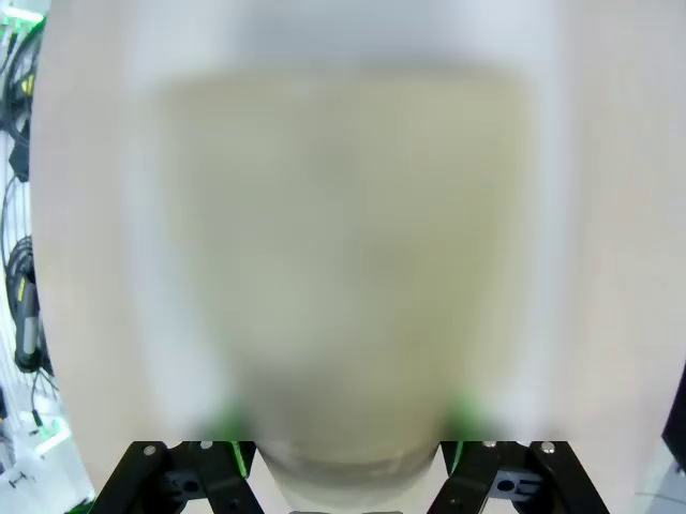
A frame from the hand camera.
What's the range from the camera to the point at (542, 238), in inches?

8.8 inches

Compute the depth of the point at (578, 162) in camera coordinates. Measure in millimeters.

210 millimeters

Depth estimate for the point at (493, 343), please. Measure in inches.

8.2 inches

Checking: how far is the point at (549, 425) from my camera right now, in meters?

0.247 meters

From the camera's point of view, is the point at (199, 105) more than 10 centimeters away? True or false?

true

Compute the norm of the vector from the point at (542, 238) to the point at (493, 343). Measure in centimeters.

7.5 centimeters

